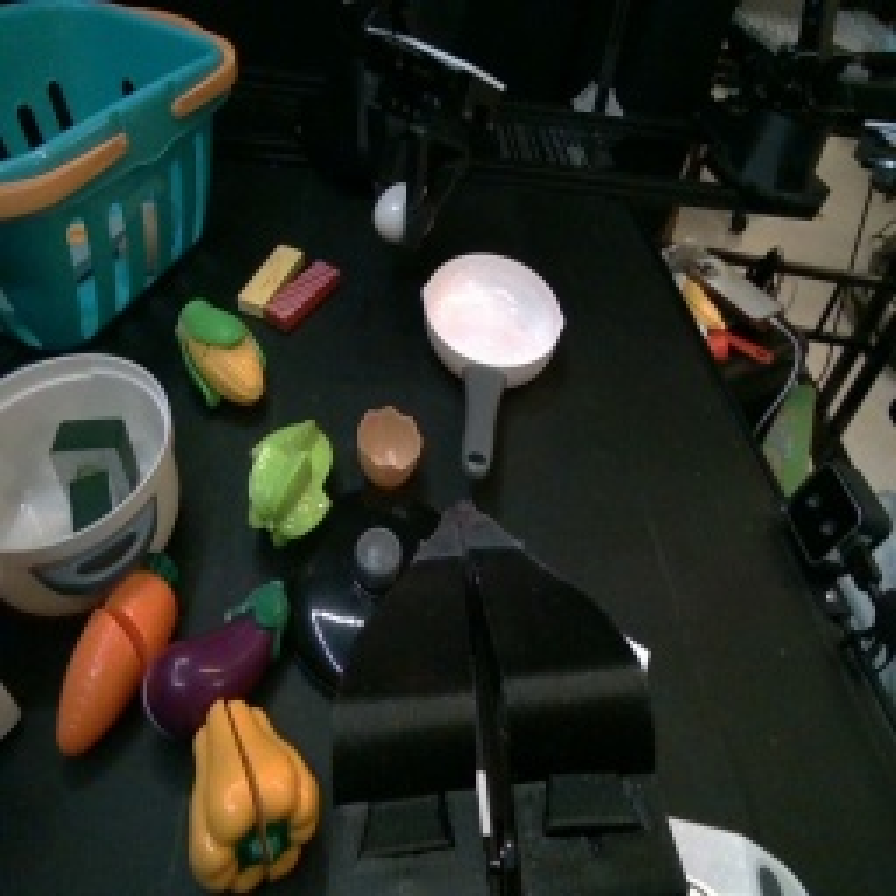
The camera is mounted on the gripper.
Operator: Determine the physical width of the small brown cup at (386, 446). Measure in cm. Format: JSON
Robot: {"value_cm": 4.1}
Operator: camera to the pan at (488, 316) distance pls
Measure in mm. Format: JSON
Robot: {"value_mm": 483}
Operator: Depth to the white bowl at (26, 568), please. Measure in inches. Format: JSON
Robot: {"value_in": 10.1}
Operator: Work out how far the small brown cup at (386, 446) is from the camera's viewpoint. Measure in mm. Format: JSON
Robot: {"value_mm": 364}
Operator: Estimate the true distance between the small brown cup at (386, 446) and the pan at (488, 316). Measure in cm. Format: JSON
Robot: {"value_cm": 16.6}
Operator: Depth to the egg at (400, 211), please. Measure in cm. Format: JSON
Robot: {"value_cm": 43.5}
